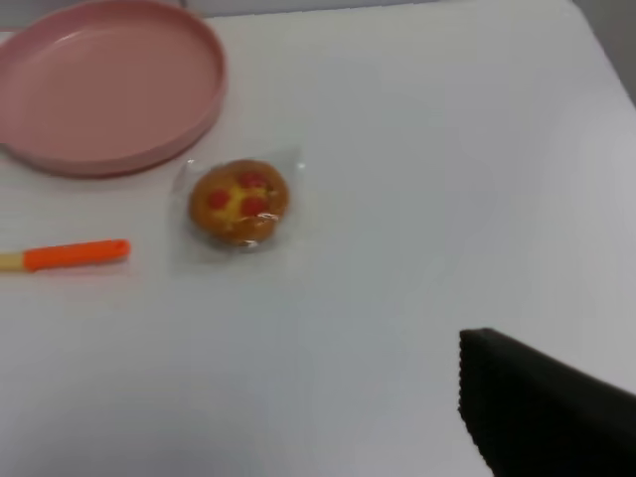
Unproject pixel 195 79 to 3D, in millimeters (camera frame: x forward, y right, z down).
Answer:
(573, -118, -150)

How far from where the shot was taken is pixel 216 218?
440mm

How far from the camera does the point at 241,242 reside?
17.58 inches

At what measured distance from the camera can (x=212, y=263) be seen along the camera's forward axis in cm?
45.1

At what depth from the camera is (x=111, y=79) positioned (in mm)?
582

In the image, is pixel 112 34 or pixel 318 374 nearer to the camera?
pixel 318 374

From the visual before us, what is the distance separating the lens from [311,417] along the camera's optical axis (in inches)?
14.86

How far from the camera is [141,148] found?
0.522 m

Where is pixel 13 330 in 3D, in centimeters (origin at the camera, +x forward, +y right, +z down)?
(41.7, -20.9, 6.2)

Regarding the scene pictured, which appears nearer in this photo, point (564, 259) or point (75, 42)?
point (564, 259)

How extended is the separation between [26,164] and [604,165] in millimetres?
480

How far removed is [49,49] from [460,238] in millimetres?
427

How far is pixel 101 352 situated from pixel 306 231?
0.169 m

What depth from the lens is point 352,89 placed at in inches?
22.54

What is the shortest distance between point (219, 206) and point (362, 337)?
0.140 metres

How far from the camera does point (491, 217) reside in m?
0.472

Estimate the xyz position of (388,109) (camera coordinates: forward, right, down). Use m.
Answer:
(0.552, 0.062, -0.118)

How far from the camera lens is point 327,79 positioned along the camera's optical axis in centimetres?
58.2

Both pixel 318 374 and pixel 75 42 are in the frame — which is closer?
pixel 318 374

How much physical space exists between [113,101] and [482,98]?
0.338 m

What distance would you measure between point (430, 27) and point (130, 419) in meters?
0.476
